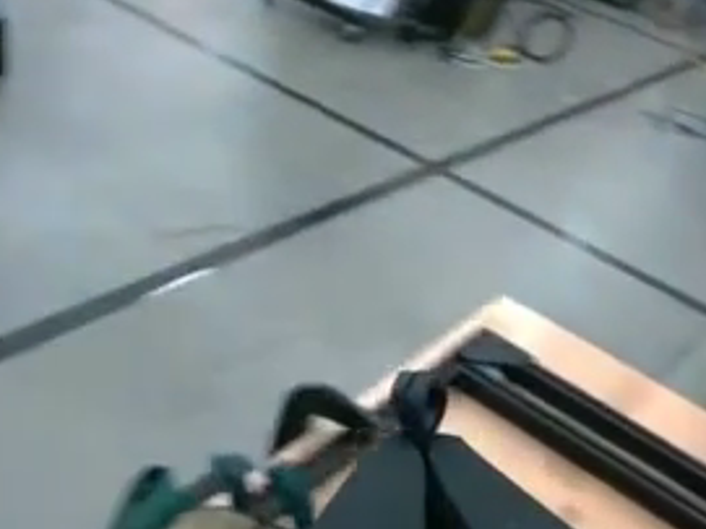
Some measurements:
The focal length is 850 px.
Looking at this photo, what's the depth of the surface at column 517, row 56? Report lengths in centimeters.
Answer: ~467.1 cm
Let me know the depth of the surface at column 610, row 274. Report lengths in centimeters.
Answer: ~284.5 cm
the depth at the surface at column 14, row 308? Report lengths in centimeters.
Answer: ~204.1 cm
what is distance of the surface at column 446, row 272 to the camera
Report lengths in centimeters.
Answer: ~261.9 cm
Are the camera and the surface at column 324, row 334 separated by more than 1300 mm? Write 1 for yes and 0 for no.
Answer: 1
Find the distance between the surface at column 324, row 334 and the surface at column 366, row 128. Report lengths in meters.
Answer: ~1.427 m
